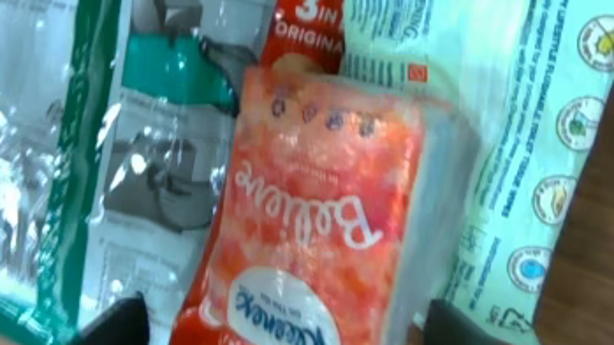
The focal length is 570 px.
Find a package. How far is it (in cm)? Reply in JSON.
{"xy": [350, 171], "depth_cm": 13.3}
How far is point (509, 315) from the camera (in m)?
0.15
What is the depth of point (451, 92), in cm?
14.7
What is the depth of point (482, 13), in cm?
13.5
